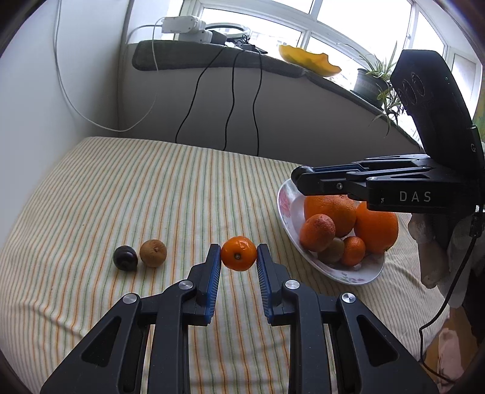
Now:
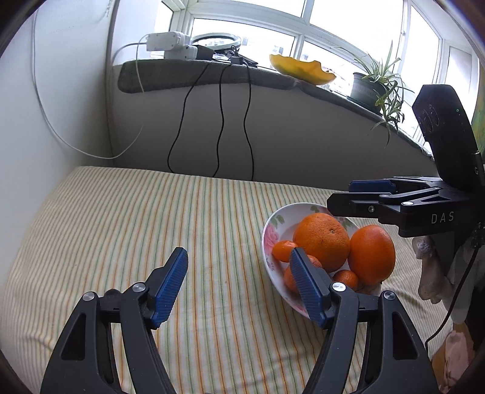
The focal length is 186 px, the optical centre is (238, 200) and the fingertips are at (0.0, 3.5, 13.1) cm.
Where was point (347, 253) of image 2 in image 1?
[354, 219]
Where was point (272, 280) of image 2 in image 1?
[290, 238]
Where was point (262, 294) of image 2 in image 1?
[276, 254]
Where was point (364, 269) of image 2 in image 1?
[370, 237]
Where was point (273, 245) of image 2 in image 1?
[287, 207]
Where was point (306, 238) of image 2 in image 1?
[318, 201]
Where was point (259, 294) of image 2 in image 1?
[273, 254]
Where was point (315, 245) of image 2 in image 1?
[327, 207]
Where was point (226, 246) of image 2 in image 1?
[241, 209]
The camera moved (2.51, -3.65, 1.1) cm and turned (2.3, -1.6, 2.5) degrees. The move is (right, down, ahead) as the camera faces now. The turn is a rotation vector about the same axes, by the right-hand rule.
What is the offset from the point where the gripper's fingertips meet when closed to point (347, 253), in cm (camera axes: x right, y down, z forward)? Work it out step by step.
In image 1: (354, 219)
Lens distortion: too large to triangulate
Depth ≈ 18.2 cm
Right of the camera ≈ 12.6 cm
Down from the camera ≈ 6.2 cm
From the fingertips = (right, down, depth) - fingertips = (12.6, 6.2, 18.2) - (0.0, 3.5, 13.1) = (12.6, 2.7, 5.1) cm
If I closed now, would that point be between the fingertips? no
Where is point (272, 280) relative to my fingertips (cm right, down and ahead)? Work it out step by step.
In image 1: (290, 238)
Lens distortion: too large to triangulate
Depth ≈ 16.5 cm
Right of the camera ≈ 3.2 cm
Down from the camera ≈ 7.7 cm
From the fingertips = (right, down, depth) - fingertips = (3.2, 7.7, 16.5) - (0.0, 3.5, 13.1) = (3.2, 4.2, 3.4) cm
If I closed now, would that point be between the fingertips? no
